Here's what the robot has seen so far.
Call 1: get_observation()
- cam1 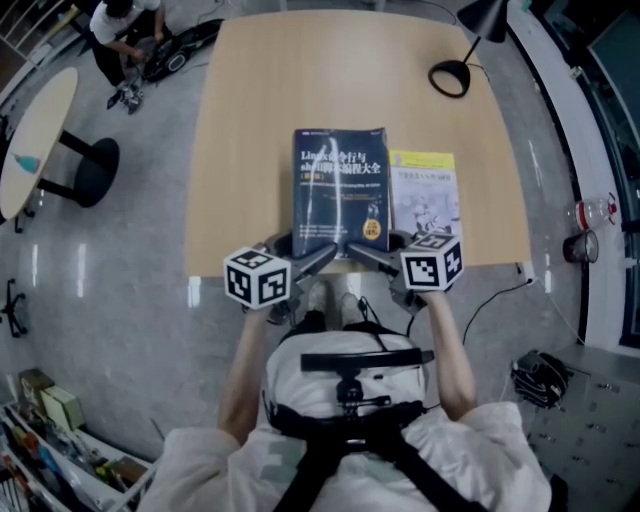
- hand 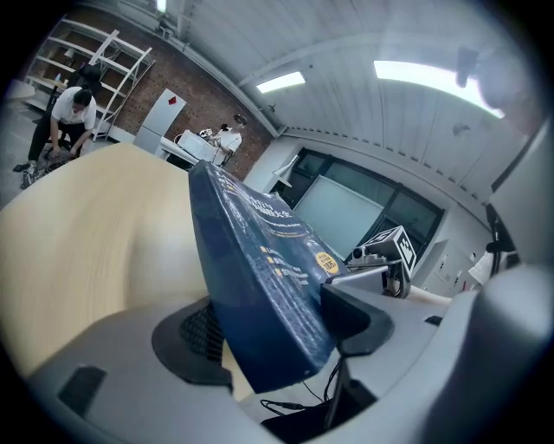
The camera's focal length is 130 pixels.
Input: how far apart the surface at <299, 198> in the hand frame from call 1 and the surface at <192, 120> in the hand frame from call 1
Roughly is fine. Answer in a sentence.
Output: Measured in 3D, the distance from the surface at <299, 198> in the hand frame from call 1 to the surface at <192, 120> in the hand frame from call 1 is 318 cm.
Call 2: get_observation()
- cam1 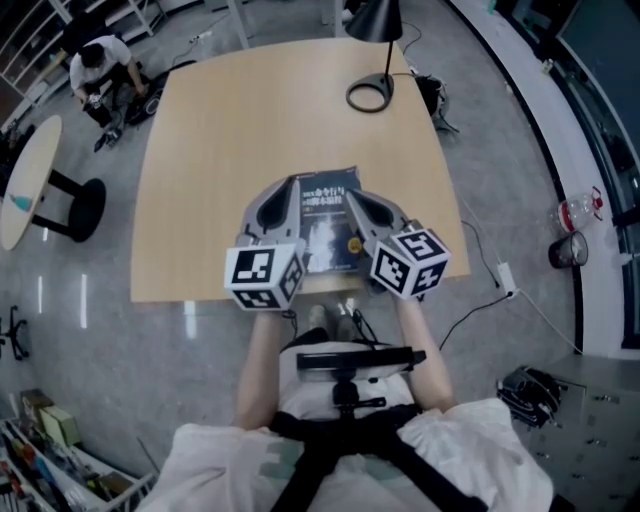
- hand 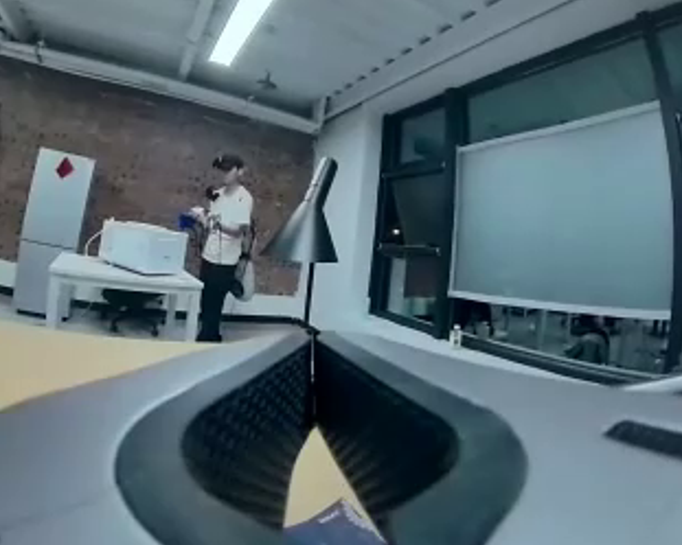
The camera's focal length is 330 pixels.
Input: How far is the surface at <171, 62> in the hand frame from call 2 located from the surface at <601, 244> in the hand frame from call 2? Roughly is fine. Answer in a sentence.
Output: Taking depth into account, the surface at <171, 62> in the hand frame from call 2 and the surface at <601, 244> in the hand frame from call 2 are 418 cm apart.
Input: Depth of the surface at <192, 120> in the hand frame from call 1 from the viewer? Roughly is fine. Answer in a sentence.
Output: The z-distance from the camera to the surface at <192, 120> in the hand frame from call 1 is 230 cm.
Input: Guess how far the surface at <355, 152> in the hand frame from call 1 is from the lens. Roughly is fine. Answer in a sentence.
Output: The photo places the surface at <355, 152> in the hand frame from call 1 at a depth of 210 cm.
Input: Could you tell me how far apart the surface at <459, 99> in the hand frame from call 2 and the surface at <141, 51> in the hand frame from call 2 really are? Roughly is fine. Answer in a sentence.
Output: The distance of the surface at <459, 99> in the hand frame from call 2 from the surface at <141, 51> in the hand frame from call 2 is about 333 cm.
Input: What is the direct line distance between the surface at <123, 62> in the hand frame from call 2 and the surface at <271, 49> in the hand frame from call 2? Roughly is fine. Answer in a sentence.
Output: The distance from the surface at <123, 62> in the hand frame from call 2 to the surface at <271, 49> in the hand frame from call 2 is 188 cm.
